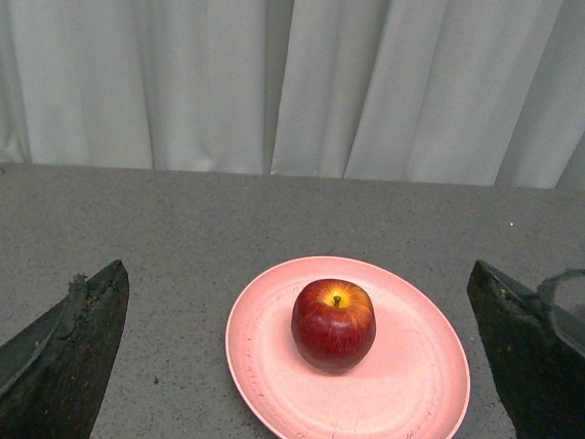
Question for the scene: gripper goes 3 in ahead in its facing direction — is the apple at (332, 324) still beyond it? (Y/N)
Y

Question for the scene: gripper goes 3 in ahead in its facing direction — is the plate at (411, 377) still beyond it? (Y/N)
Y

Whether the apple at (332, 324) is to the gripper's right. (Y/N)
Y

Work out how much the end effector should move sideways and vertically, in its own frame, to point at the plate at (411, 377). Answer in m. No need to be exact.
right: 0.14 m and down: 0.27 m

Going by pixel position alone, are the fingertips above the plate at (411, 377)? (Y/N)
Y

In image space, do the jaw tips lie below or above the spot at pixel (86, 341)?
above

